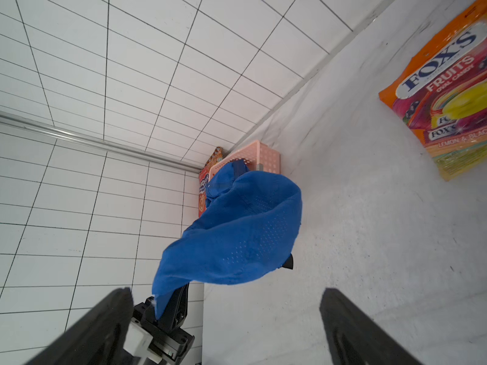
If a curtain were drawn across the photo starting from the left edge, would the orange bag at (457, 93) be hidden before the centre is? no
If a grasp were aimed at the exact centre of this view, on which side of the orange bag at (457, 93) would the gripper close, left or right? left
